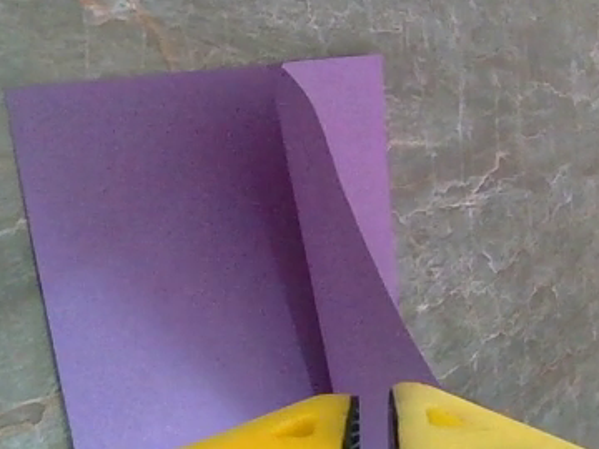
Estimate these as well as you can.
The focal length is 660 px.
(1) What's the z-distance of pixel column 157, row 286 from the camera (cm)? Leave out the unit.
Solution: 13.9
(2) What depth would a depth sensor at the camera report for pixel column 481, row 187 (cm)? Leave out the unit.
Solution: 21.8
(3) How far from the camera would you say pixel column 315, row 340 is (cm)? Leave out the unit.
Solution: 16.6
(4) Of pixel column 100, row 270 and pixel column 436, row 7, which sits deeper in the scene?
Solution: pixel column 436, row 7
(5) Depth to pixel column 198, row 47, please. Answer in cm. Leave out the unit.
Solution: 14.3
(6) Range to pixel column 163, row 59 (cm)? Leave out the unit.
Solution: 13.8
